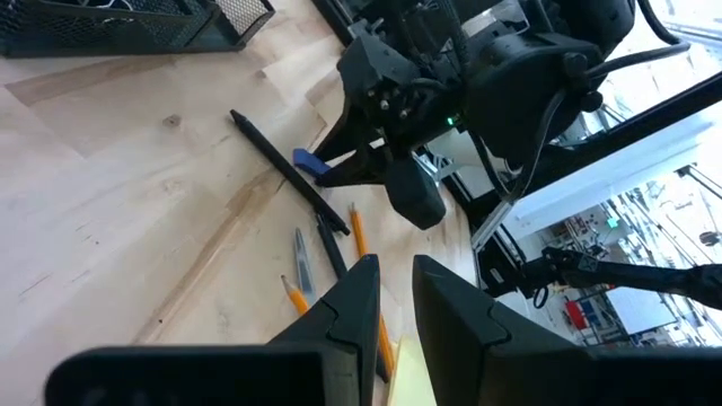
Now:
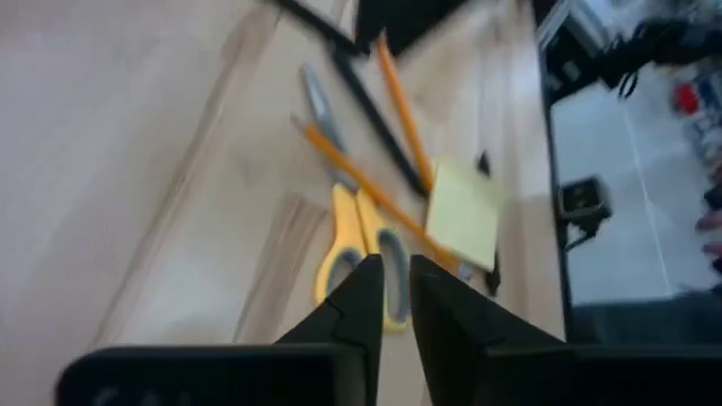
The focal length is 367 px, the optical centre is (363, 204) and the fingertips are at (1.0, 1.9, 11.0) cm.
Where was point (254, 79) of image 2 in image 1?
[251, 233]
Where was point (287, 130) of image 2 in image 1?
[276, 287]
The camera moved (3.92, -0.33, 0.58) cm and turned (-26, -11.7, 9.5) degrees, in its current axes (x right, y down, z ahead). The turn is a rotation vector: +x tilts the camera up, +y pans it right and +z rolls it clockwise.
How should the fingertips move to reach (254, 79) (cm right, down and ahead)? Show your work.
Same point in image 1: (251, 233)
Lens distortion: small
Without the rotation = (251, 233) rotated by (26, 11.7, -9.5) degrees = (318, 75)
Disparity in x = 318 - 254 = 64 px
Pixels from centre = 318 - 363 = -45 px
Depth = (focal length * move right - pixels from centre * move ahead) / disparity = (367 * 3.92 - (-45) * 0.58) / 64 = (1438.64 - (-26.1)) / 64 = 1464.74 / 64 = 22.9 cm
Right of the camera = (x - centre x) * depth / focal length = (254 - 363) * 22.9 / 367 = -6.8 cm
Down from the camera = (y - centre y) * depth / focal length = (79 - 204) * 22.9 / 367 = -7.8 cm
Offset = (right, down, depth) - fingertips = (-6.8, -7.8, 22.9) - (1.0, 1.9, 11.0) = (-7.8, -9.7, 11.9) cm
Between the fingers? no
